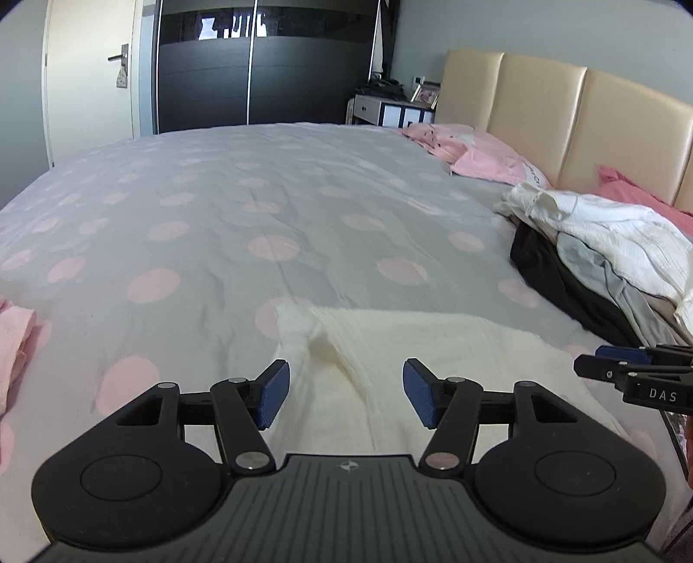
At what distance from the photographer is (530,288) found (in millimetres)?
449

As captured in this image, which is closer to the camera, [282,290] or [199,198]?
[282,290]

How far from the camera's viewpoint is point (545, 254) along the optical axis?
492 mm

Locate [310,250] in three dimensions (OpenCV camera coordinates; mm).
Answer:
(-57, -56, 458)

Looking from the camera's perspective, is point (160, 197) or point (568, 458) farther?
point (160, 197)

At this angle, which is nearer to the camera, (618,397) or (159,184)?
(618,397)

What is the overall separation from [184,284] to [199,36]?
89.37 inches

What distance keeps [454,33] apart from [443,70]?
1.046ft

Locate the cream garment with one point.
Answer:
[438,359]

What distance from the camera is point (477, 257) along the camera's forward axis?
1.663 feet

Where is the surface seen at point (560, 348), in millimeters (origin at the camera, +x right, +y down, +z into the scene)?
(268, 76, 344)

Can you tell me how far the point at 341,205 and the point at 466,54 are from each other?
1.376 metres

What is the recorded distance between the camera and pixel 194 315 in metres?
0.319

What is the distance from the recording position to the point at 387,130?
1.453m

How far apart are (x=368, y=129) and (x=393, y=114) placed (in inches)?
13.99

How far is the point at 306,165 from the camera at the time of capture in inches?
31.71

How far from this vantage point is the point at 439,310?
38.2 centimetres

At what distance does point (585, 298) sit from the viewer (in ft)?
1.349
